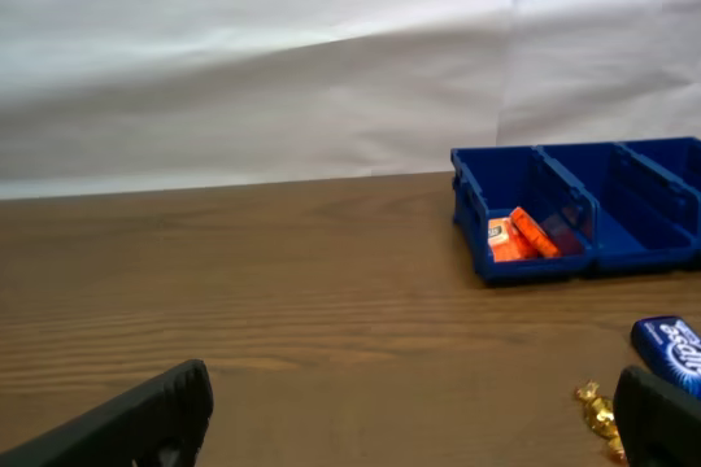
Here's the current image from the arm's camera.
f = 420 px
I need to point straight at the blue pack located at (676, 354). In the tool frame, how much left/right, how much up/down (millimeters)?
The in-plane displacement from the gripper axis to the blue pack located at (676, 354) amounts to 181 millimeters to the right and 131 millimeters down.
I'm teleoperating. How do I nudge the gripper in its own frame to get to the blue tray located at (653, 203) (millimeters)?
Shift 234 millimeters to the right, 88 millimeters down and 342 millimeters forward.
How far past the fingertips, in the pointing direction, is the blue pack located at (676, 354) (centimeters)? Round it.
Estimated 17 centimeters.
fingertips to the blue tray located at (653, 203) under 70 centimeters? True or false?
true
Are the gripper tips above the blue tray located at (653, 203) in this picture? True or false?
False.
